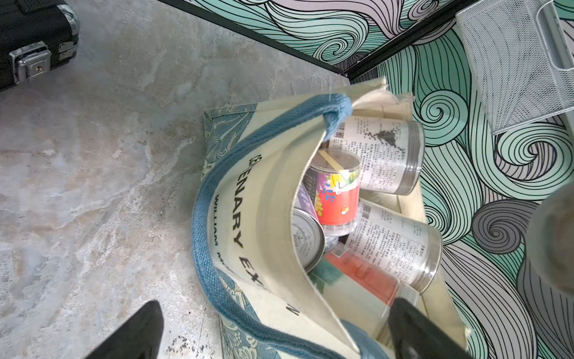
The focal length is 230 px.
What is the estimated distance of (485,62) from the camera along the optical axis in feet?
1.760

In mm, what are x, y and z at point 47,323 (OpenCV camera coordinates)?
(-197, 111, 184)

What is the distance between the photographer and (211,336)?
0.895 feet

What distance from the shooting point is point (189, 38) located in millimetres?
348

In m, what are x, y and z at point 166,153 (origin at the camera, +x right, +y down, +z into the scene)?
(-0.151, -0.030, 0.283)

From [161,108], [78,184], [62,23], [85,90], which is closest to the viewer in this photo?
[62,23]

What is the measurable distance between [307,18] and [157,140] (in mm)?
430

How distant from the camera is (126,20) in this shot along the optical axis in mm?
285

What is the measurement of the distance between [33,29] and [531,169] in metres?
0.871

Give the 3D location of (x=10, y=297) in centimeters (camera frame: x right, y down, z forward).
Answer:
(-21.6, 8.6, 17.2)

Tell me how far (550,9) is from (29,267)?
869 mm

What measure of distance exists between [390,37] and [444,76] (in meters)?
0.180

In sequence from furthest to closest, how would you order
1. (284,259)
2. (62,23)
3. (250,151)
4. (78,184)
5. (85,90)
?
(85,90) > (78,184) > (62,23) > (250,151) > (284,259)

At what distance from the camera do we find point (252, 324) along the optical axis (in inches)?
6.99

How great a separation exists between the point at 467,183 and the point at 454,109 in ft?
0.628

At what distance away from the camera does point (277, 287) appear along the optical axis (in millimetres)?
134

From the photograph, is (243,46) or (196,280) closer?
(196,280)

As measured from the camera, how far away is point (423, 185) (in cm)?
72.5

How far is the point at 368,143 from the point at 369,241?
0.108 m

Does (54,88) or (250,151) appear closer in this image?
(250,151)

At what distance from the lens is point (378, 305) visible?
0.211 metres

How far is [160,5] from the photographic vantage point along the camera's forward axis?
325mm

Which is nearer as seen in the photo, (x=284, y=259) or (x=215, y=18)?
(x=284, y=259)
